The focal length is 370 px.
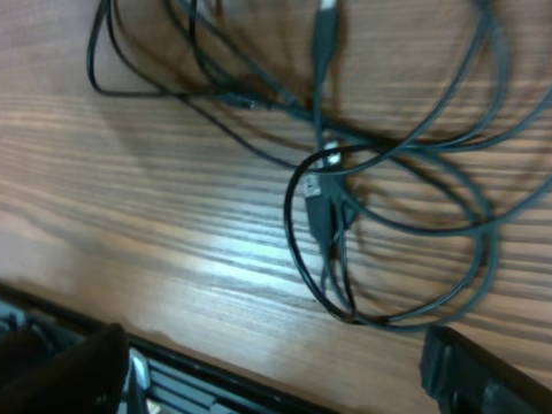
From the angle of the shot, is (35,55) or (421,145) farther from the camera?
(35,55)

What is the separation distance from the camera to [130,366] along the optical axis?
1.189 feet

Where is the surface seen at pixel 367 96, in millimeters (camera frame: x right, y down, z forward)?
(47, -56, 188)

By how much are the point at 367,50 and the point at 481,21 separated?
0.163ft

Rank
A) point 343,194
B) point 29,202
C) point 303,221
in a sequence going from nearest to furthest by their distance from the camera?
point 343,194 → point 303,221 → point 29,202

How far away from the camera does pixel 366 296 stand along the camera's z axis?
229 mm

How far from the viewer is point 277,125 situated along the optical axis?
0.218m

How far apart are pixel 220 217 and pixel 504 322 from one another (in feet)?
0.599

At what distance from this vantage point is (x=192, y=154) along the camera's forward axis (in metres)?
0.257

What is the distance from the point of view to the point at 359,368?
0.251 m

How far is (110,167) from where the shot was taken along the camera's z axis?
30.3cm

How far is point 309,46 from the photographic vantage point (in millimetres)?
194

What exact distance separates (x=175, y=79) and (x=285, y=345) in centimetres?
20.2

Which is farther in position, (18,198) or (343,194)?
(18,198)

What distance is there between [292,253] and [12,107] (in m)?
0.297

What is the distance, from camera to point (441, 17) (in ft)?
0.531

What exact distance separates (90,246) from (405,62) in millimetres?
317

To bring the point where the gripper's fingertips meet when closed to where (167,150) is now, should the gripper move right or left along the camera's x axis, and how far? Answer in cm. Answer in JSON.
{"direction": "left", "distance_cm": 7.8}

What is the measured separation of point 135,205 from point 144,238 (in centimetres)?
3.0

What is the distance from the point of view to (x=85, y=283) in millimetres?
384

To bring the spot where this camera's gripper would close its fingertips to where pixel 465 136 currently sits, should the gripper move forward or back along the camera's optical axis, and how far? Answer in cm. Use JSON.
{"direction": "forward", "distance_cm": 7.7}

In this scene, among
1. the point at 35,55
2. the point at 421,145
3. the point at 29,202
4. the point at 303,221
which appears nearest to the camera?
the point at 421,145

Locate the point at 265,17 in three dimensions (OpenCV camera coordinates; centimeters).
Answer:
(-0.6, -10.2, 20.0)

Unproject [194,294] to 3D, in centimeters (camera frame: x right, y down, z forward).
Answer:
(-6.6, 7.2, 30.6)

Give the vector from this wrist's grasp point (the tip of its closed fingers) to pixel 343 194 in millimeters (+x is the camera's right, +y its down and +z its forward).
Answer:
(37, -41, 114)

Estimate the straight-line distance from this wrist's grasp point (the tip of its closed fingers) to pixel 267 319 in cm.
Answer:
18.8

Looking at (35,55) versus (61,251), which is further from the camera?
(61,251)
